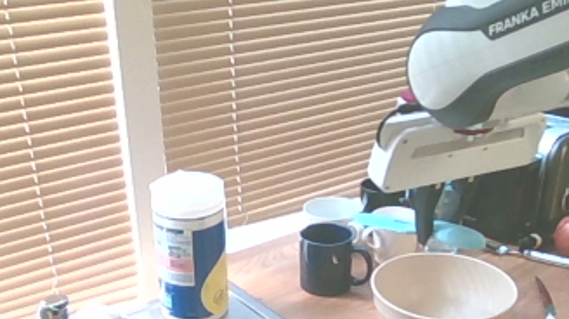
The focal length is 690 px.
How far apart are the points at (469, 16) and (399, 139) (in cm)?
18.7
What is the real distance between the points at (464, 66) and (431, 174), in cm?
22.4
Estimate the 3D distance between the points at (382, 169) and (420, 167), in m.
0.045
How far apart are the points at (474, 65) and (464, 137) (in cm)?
20.0
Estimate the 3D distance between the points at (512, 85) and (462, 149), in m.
0.230
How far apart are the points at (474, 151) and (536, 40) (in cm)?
27.8
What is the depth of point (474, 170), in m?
0.769
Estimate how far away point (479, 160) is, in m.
0.762
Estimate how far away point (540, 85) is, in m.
0.564
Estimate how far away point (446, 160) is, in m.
0.748
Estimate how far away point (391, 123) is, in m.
0.715
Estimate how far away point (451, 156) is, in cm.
74.7
